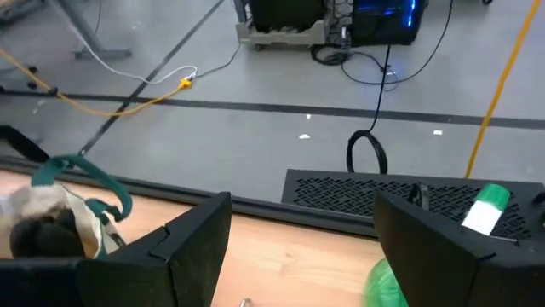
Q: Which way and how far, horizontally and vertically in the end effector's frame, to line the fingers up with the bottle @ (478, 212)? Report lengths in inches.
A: 4.5 in to the right / 1.4 in down
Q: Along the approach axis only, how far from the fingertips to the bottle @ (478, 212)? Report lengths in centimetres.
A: 4.8 cm
